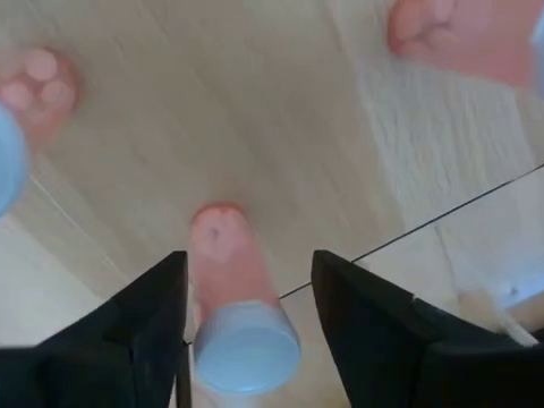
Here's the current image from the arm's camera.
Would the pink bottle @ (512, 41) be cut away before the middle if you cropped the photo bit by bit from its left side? no
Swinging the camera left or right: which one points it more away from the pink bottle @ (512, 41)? left
